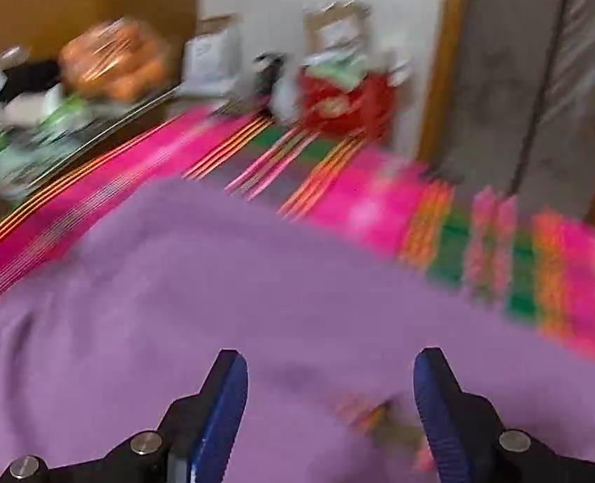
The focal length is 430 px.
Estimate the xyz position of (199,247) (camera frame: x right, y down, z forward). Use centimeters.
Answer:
(-8.3, 0.5, 35.8)

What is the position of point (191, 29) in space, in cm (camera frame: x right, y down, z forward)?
(-43.7, -84.7, 154.6)

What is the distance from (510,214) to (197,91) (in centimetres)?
133.1

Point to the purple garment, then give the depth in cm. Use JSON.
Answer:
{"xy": [267, 301], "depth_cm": 31.5}

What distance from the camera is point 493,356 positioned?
27.6 cm

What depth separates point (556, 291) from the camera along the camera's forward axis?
32.6 cm

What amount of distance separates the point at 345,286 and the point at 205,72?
1.443 meters

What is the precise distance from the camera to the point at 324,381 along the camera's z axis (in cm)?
25.9

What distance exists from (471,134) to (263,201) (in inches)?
61.68

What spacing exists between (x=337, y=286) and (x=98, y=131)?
0.765m

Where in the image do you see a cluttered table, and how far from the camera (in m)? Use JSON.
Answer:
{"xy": [57, 119], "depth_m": 0.855}

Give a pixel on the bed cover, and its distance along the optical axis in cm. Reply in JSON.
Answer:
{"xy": [372, 189], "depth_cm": 43.9}

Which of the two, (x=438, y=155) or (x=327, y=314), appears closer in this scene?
(x=327, y=314)

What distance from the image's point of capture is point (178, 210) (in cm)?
39.4

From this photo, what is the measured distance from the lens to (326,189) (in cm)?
43.8

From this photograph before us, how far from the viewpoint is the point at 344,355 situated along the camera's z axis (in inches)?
10.93

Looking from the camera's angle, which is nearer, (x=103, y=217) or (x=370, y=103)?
(x=103, y=217)

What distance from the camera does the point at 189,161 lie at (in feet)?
1.581

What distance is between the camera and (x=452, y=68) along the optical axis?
1401 mm

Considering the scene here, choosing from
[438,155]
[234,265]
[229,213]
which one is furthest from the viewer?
[438,155]
